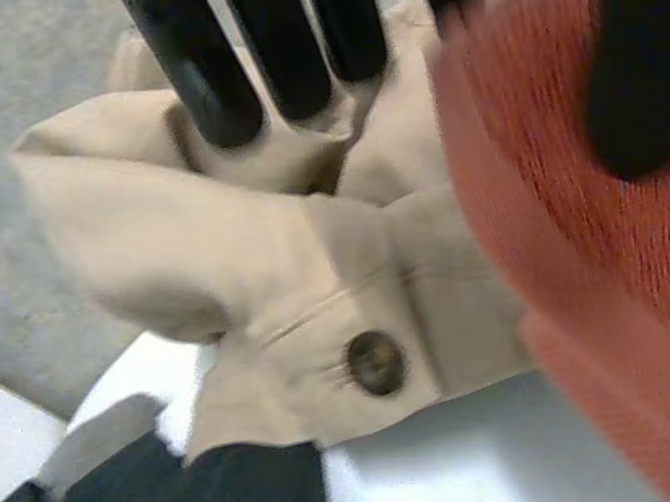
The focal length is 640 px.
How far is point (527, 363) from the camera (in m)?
0.162
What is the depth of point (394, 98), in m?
0.291
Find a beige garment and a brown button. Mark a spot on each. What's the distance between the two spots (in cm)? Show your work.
Beige garment: pixel (204, 244), depth ≈ 22.0 cm
Brown button: pixel (373, 354), depth ≈ 17.6 cm
Offset across the image ≈ 6.6 cm
Depth offset = 22.0 − 17.6 = 4.4 cm
Straight-line distance = √(offset across the image² + depth offset²) = √(6.6² + 4.4²) = 7.9 cm
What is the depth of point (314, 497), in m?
0.214
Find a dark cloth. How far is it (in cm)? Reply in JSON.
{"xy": [246, 496], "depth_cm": 21.3}
